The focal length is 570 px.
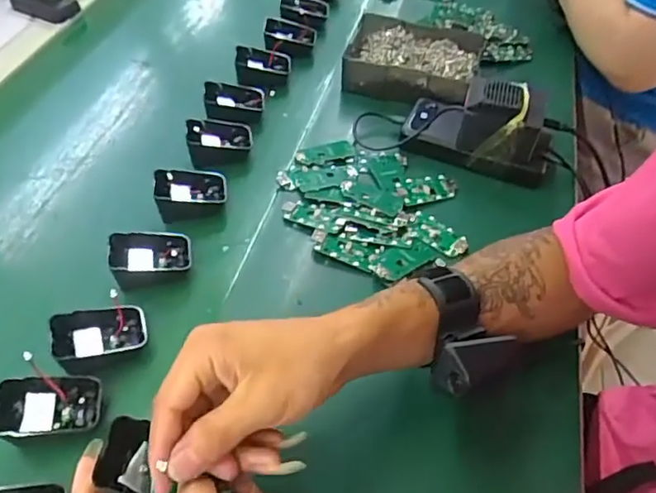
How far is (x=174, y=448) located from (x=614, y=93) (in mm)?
771

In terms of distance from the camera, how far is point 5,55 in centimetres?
79.0

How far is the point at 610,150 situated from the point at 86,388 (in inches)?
30.32

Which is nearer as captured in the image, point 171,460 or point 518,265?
point 171,460

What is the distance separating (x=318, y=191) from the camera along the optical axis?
1.874 ft

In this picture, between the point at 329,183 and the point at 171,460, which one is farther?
the point at 329,183

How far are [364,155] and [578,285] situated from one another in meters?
0.280

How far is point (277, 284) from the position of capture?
0.524 metres

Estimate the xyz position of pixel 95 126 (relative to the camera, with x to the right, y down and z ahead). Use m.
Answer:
(-0.272, -0.141, 0.663)

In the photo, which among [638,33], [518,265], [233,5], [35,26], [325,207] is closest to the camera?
[518,265]

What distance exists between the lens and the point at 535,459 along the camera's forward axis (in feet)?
1.371

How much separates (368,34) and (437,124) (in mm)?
218

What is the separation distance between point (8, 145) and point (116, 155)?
7.39 inches

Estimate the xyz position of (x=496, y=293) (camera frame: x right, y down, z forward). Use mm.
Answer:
(118, 33, 397)

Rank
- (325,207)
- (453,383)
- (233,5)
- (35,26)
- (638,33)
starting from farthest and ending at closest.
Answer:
(233,5), (35,26), (638,33), (325,207), (453,383)

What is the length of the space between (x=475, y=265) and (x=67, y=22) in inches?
28.74

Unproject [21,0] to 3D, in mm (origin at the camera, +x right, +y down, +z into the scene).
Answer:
(-451, -361, 833)

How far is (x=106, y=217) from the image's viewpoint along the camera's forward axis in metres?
0.614

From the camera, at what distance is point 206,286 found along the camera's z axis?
1.732 ft

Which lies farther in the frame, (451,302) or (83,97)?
(83,97)

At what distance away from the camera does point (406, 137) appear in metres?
0.615

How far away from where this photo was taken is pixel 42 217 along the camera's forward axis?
0.584 m

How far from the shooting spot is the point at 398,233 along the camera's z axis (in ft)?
1.752
